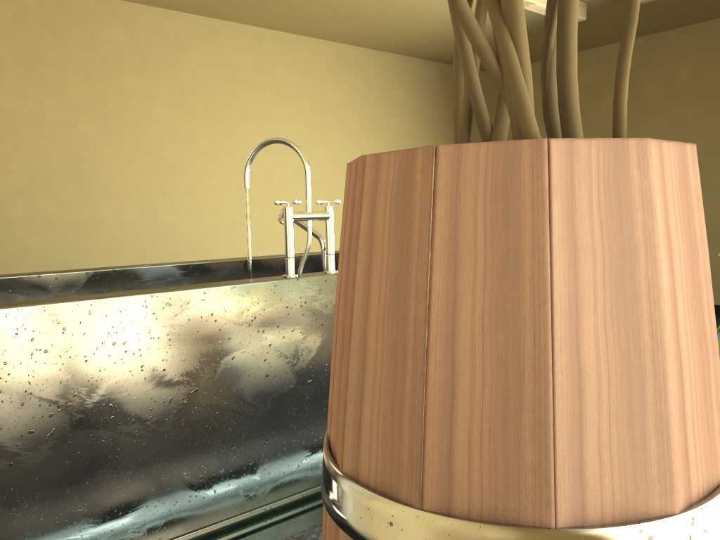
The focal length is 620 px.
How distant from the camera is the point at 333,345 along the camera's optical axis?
36 cm

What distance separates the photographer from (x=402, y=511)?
273mm

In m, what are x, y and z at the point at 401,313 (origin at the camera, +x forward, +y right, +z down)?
(0.28, 0.02, 0.02)

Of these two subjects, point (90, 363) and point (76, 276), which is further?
point (76, 276)

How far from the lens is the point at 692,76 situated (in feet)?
19.5

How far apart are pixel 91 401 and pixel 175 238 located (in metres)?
3.77

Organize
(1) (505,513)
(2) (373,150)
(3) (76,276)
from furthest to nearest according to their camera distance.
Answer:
1. (2) (373,150)
2. (3) (76,276)
3. (1) (505,513)

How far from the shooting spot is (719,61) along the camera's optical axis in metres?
5.76

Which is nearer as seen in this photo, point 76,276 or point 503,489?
point 503,489

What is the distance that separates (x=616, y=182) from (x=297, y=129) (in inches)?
231

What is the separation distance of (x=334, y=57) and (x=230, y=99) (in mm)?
1278

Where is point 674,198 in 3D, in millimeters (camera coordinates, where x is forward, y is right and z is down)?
(275, 139, -27)

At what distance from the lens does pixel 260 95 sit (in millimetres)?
5687

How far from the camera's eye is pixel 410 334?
0.91 ft

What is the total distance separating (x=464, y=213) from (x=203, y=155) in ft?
17.5

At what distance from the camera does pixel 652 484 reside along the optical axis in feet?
0.84

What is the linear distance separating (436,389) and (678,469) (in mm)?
106

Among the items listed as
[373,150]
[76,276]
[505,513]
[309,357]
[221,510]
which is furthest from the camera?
[373,150]

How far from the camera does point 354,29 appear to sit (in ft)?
19.0

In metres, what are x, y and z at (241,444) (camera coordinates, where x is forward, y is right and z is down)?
(1.88, -0.36, 0.55)

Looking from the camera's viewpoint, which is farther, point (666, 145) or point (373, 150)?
point (373, 150)

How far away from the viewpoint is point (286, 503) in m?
2.00

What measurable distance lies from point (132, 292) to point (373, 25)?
15.3 ft
